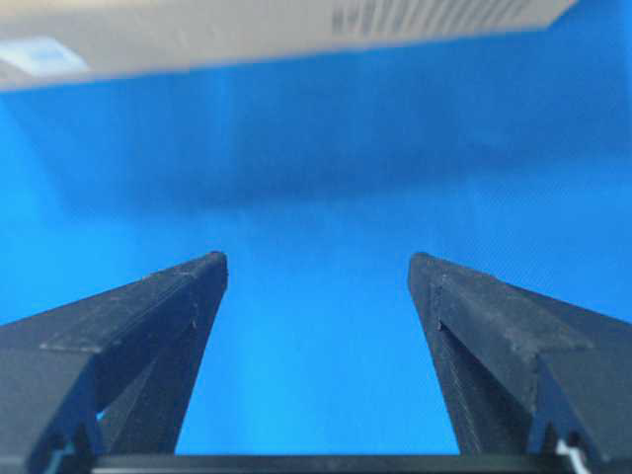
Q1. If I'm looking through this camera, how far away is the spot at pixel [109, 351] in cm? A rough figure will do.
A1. ~9 centimeters

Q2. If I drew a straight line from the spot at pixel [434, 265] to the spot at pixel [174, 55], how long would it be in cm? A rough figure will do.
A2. ~13 centimeters

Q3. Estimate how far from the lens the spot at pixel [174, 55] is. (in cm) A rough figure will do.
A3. ~22 centimeters

